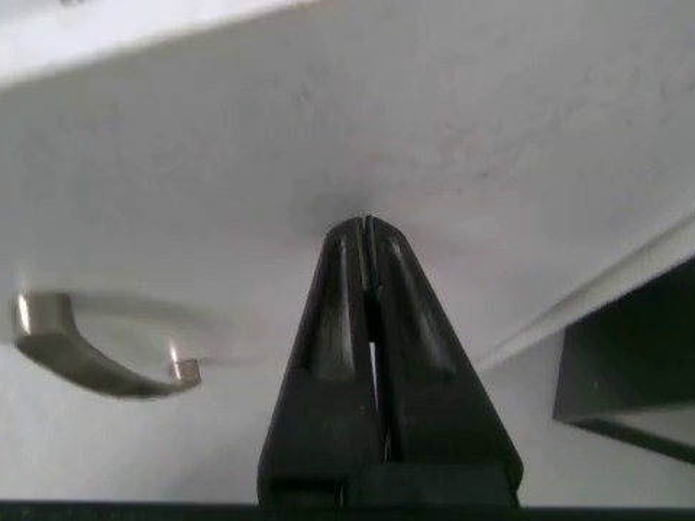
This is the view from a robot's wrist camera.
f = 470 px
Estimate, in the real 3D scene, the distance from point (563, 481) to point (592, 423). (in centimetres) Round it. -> 12 cm
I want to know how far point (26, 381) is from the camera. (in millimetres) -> 1001 mm
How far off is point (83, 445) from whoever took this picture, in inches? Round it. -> 37 in
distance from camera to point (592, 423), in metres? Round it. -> 0.88 m
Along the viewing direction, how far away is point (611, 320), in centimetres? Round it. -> 80 cm
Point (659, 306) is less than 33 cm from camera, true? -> No
